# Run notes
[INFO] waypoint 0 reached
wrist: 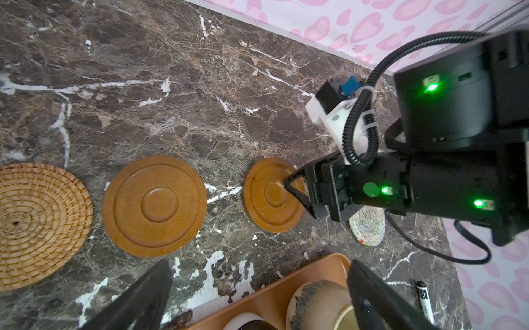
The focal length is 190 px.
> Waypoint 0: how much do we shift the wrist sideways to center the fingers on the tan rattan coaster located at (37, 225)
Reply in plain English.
Approximately 20.7 cm to the left.
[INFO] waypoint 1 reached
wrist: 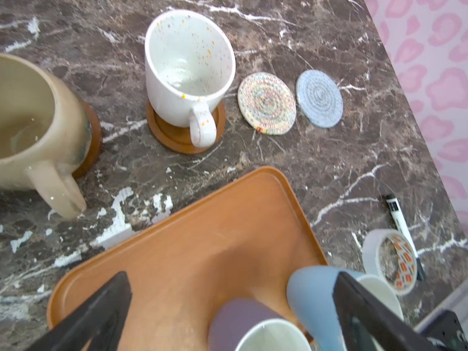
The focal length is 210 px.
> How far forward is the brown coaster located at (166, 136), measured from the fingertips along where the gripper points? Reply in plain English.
The brown coaster located at (166, 136) is 19.9 cm ahead.
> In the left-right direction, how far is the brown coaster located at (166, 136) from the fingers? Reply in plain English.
I'd say 8.1 cm to the left.
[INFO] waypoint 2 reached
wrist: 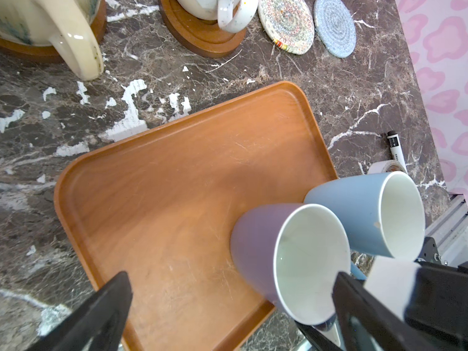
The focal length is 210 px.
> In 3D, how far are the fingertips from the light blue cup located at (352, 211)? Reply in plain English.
Estimated at 17.1 cm.
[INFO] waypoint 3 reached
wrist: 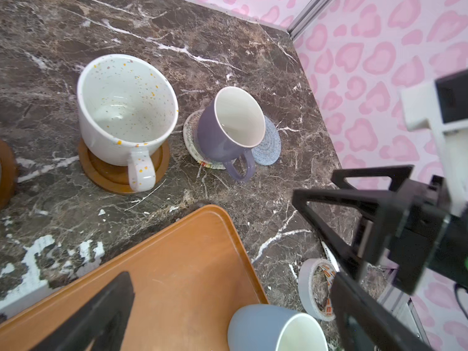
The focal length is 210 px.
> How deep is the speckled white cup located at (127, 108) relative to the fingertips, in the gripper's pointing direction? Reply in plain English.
Still 22.4 cm.
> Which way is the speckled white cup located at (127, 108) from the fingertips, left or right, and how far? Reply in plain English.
Close to 13.5 cm to the left.
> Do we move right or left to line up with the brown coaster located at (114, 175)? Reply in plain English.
Easy: left.
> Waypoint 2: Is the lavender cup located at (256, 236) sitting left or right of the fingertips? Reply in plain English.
Right, I think.
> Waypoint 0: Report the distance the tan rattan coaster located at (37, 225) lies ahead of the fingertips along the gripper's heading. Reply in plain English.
7.3 cm or so.
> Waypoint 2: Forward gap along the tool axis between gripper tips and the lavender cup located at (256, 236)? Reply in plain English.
7.8 cm forward.
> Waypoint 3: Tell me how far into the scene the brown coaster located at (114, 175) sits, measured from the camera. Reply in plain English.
26.1 cm from the camera.
